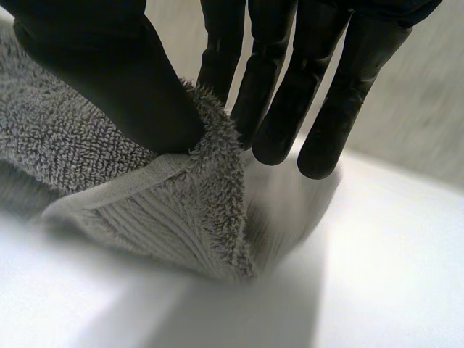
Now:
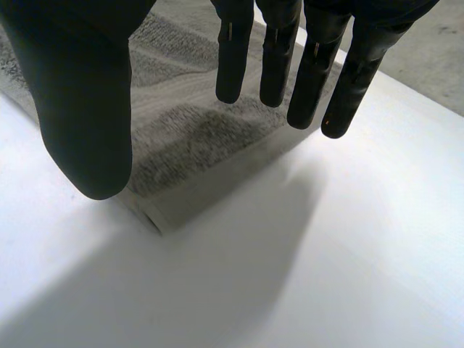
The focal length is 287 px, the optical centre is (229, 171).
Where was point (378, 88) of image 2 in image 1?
[387, 184]
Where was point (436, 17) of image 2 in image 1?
[416, 114]
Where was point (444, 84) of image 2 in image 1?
[443, 169]
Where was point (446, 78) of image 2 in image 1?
[444, 164]
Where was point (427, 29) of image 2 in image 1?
[411, 124]
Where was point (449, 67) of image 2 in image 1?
[443, 154]
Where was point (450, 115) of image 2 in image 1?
[462, 199]
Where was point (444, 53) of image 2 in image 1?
[433, 142]
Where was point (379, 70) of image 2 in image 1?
[377, 164]
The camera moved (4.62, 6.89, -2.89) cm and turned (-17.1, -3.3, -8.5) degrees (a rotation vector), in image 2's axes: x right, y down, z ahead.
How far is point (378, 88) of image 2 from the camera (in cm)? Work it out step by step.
Match in image 1: (387, 184)
Lens distortion: small
With the camera's turn undone = (387, 184) rotated by (17.1, 3.3, 8.5) degrees = (415, 122)
Shift in x = 415 - 378 = 37 px
Pixels from centre = 415 - 229 = 186 px
Depth = (focal length * move right - pixels from centre * move ahead) / shift = (287 * 4.62 - 186 * (-2.89)) / 37 = (1325.94 - (-537.54)) / 37 = 1863.48 / 37 = 50.4 cm
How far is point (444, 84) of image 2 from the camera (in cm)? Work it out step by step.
Match in image 1: (443, 169)
Lens distortion: small
With the camera's turn undone = (443, 169) rotated by (17.1, 3.3, 8.5) degrees = (482, 115)
Shift in x = 482 - 444 = 38 px
Pixels from centre = 482 - 229 = 253 px
Depth = (focal length * move right - pixels from centre * move ahead) / shift = (287 * 4.62 - 253 * (-2.89)) / 38 = (1325.94 - (-731.17)) / 38 = 2057.11 / 38 = 54.1 cm
